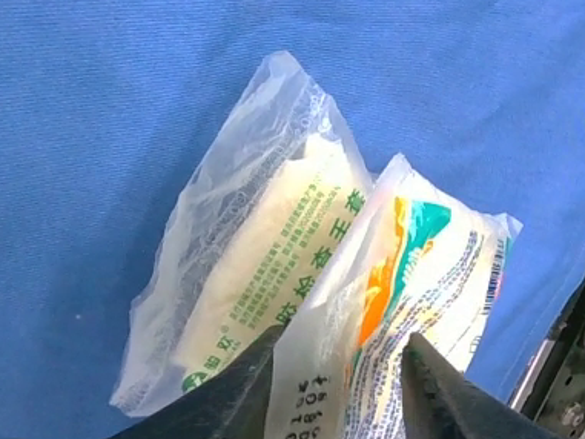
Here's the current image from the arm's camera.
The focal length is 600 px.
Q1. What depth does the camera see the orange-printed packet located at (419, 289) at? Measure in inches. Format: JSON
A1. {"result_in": 5.7}

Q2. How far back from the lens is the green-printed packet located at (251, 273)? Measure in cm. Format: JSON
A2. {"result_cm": 15.2}

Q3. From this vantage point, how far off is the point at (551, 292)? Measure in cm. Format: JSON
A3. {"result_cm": 26.0}

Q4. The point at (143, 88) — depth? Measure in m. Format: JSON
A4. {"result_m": 0.143}

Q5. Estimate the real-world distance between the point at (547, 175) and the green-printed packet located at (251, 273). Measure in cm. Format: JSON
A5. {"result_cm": 13.7}

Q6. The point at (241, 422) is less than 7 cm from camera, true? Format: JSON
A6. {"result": false}

